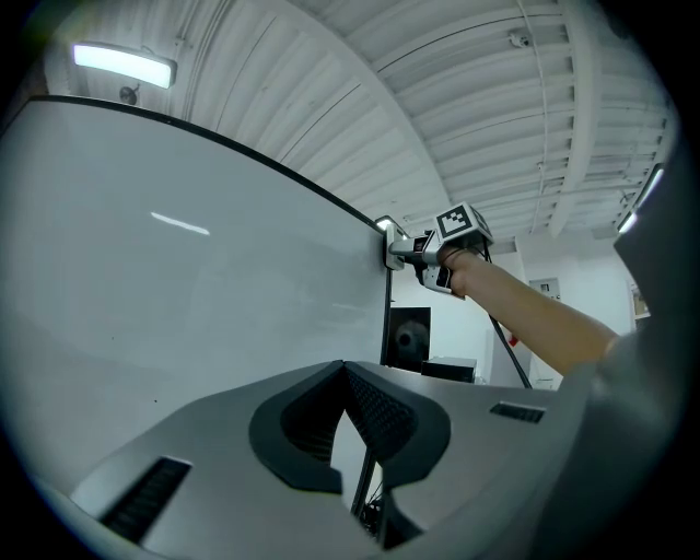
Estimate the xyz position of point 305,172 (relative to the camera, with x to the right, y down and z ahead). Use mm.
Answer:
(-462, -1138, 1670)

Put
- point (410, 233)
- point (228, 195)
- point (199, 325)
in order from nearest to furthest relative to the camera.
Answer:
point (199, 325), point (228, 195), point (410, 233)

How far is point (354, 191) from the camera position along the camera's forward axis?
191.3cm

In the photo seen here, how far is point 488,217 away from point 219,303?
2822 mm

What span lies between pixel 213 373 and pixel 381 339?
1.139 ft

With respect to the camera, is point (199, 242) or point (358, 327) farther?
point (358, 327)

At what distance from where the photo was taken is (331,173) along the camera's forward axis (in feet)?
5.474

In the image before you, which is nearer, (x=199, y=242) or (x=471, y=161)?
(x=199, y=242)

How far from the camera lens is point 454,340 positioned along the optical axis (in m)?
2.312

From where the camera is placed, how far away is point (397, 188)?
175.8 cm

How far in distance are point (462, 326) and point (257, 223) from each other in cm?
304.6

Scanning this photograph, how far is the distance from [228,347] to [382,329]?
1.080 ft

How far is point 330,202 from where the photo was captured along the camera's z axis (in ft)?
1.167

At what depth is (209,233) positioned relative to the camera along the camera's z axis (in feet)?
0.649

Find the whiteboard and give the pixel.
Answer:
(164, 284)

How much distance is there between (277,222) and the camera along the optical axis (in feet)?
0.888

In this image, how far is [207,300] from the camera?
0.610ft

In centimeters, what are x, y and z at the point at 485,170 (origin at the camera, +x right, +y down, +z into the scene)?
(139.4, -104.2, 121.5)
